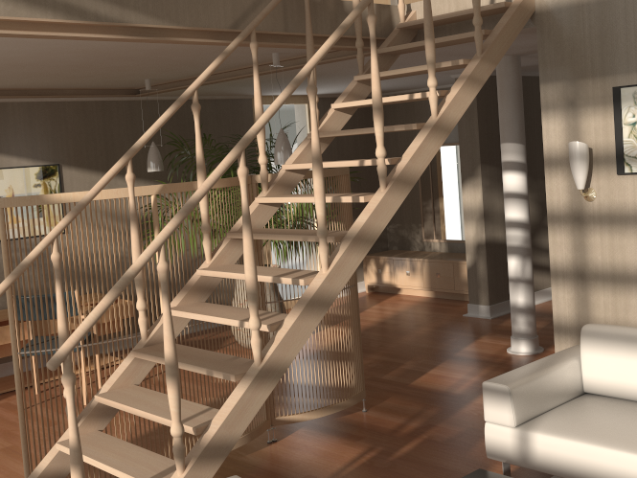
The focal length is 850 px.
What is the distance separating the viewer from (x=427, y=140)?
14.1ft

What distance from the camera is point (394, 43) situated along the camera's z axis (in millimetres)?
5465

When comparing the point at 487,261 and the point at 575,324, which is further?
the point at 487,261

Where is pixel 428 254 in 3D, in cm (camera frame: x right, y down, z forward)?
(129, 18, 988)

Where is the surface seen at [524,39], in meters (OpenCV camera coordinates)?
(1.38, -1.33, 5.59)

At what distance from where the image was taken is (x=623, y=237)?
470 cm

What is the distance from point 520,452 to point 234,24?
2.76 metres

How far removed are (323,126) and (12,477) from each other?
2.73 meters

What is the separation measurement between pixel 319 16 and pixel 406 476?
2.76 m

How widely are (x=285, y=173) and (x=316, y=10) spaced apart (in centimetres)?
110

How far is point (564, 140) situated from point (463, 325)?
11.5 feet

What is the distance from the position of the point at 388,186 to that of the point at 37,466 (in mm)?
2098

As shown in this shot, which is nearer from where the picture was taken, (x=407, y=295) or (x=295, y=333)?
(x=295, y=333)

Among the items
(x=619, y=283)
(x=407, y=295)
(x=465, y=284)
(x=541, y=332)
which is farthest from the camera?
(x=407, y=295)

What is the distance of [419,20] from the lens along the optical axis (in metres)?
5.32

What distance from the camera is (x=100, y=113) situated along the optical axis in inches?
317

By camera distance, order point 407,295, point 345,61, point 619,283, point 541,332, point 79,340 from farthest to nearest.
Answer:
1. point 407,295
2. point 541,332
3. point 345,61
4. point 619,283
5. point 79,340

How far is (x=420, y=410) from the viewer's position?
18.5ft

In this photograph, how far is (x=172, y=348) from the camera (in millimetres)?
3351

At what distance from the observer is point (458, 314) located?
8592mm

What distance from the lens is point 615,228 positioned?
473 cm

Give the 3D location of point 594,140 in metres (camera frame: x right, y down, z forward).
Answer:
(1.57, -0.56, 4.75)

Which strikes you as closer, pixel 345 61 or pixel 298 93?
pixel 345 61
